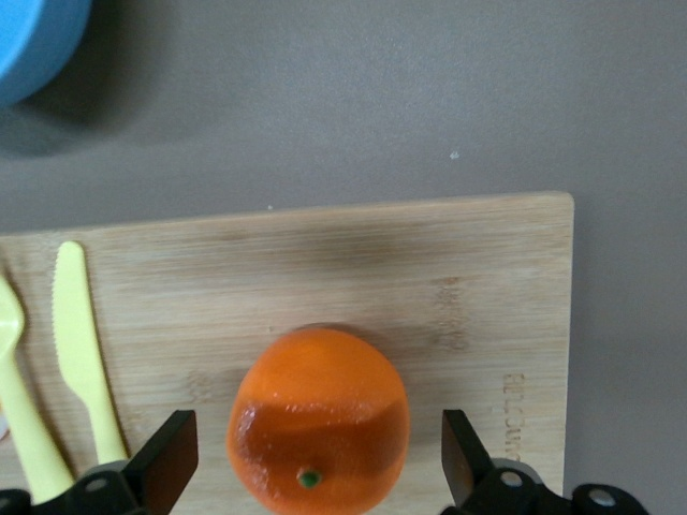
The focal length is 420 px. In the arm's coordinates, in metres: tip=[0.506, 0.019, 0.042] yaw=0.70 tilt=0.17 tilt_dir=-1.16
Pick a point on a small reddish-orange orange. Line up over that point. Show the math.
Small reddish-orange orange: at (320, 418)
Going straight down, the gripper lands at: (320, 419)
Offset right in the image ≈ 0.001 m
Offset up in the image ≈ 0.009 m
Image right, in the arm's axes = (cos(yaw), sin(yaw)) = (cos(0.70), sin(0.70)) = (0.765, 0.644)
Image up, in the arm's axes = (-sin(yaw), cos(yaw)) = (-0.644, 0.765)
Move = offset right * image right + offset up * image up = 0.001 * (0.765, 0.644) + 0.009 * (-0.644, 0.765) = (-0.005, 0.008) m
Goal = tip + move = (0.506, 0.019) + (-0.005, 0.008) = (0.501, 0.027) m
Length of the move = sqrt((-0.005)^2 + 0.008^2) = 0.009 m
Lined up to begin with (within 0.02 m)? 0.009 < 0.02, so yes
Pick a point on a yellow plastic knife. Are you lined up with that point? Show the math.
Yellow plastic knife: at (84, 349)
Going straight down, the gripper lands at: (320, 419)
Offset right in the image ≈ -0.117 m
Offset up in the image ≈ 0.013 m
Image right, in the arm's axes = (cos(yaw), sin(yaw)) = (cos(0.70), sin(0.70)) = (0.765, 0.644)
Image up, in the arm's axes = (-sin(yaw), cos(yaw)) = (-0.644, 0.765)
Move = offset right * image right + offset up * image up = -0.117 * (0.765, 0.644) + 0.013 * (-0.644, 0.765) = (-0.098, -0.065) m
Goal = tip + move = (0.506, 0.019) + (-0.098, -0.065) = (0.408, -0.046) m
Length of the move = sqrt((-0.098)^2 + (-0.065)^2) = 0.118 m
Lined up (within 0.02 m)? 0.118 >= 0.02, so no
